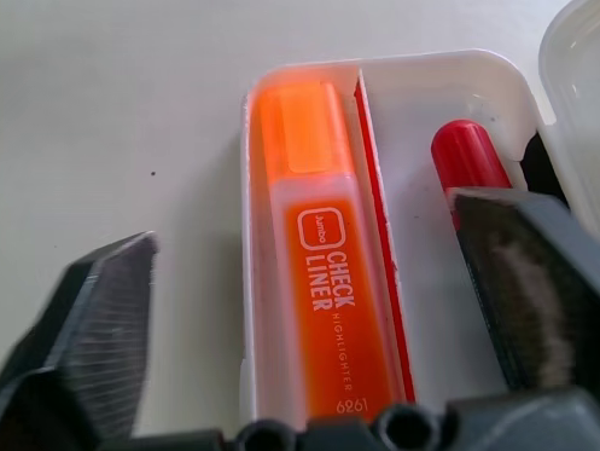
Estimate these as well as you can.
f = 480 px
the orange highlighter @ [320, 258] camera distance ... 12 centimeters
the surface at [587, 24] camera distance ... 13 centimeters
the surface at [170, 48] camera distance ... 17 centimeters
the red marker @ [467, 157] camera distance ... 14 centimeters
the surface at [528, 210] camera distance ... 8 centimeters
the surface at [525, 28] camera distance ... 19 centimeters
